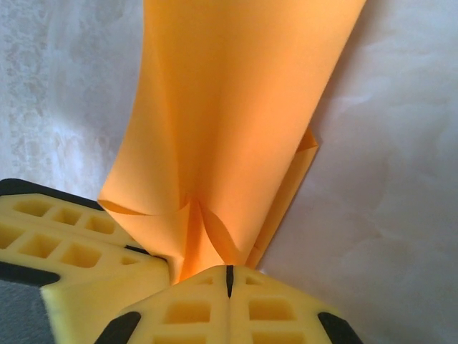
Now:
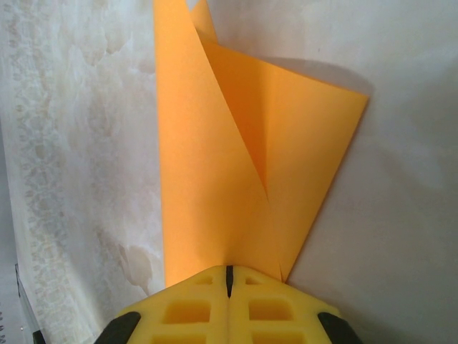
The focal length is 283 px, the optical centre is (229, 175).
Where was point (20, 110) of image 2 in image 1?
[14, 53]
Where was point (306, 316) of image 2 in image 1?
on the gripper
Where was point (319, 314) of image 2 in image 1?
on the gripper
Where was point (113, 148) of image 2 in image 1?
[124, 28]
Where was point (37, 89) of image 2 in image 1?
[35, 16]
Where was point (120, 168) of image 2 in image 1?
[132, 45]
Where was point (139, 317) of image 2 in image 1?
on the gripper
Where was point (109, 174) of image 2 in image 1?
[117, 61]
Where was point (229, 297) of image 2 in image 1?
on the gripper
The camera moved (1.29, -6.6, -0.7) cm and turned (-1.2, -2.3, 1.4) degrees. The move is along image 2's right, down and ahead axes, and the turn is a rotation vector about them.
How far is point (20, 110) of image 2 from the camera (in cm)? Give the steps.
Match in image 1: (14, 53)
Lens distortion: small
With the camera's turn undone = (14, 53) rotated by (1.2, 2.3, -1.4) degrees = (27, 55)
Parallax in y = 55 - 110 = -55 px
Pixels from centre = 55 - 175 = -120 px
Depth = (focal length * move down - pixels from centre * move ahead) / parallax = (283 * (-6.6) - (-120) * (-0.7)) / (-55) = (-1867.8 - 84) / (-55) = -1951.8 / (-55) = 35.5 cm
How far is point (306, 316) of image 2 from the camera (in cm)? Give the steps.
Match in image 1: it moves with the camera, so can't triangulate
Estimated depth: about 6.2 cm
